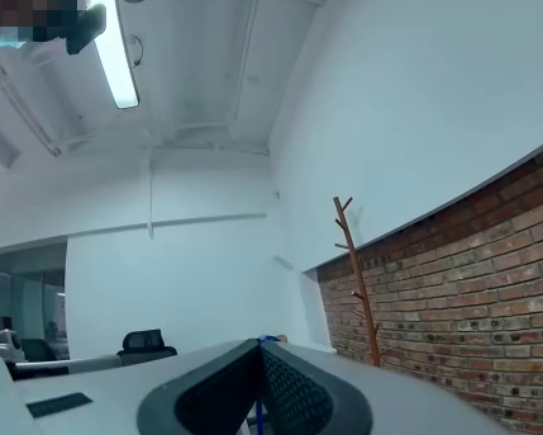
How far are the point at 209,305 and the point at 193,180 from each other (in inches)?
49.82

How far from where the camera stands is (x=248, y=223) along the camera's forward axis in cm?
191.5

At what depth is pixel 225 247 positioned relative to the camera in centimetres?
174.3

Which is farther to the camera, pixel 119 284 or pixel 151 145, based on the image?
pixel 151 145

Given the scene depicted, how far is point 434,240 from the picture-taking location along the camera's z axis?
0.712 metres

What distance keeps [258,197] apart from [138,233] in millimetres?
1267

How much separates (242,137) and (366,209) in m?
1.766

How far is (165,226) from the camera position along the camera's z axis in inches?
65.54

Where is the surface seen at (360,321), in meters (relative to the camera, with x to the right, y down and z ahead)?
(0.631, 0.699, 1.137)

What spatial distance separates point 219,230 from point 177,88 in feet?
4.675

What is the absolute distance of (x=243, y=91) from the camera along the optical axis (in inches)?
66.60

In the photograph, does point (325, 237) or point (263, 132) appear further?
point (263, 132)

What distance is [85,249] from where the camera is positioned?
1340mm

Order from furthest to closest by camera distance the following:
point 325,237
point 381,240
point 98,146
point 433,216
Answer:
point 98,146 > point 325,237 > point 381,240 > point 433,216

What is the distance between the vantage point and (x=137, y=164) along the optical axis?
72.54 inches

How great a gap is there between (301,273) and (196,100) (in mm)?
1968

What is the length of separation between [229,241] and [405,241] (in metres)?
1.424

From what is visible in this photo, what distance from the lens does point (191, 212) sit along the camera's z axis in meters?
1.778

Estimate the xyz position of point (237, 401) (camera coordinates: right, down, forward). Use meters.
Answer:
(-0.016, 0.088, 0.066)

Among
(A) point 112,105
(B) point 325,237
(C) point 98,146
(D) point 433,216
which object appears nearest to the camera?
(D) point 433,216

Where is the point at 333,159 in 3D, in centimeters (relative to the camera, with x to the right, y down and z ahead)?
(38.9, -37.3, 118.7)

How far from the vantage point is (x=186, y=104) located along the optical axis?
5.701 ft

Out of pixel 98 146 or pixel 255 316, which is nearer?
pixel 255 316
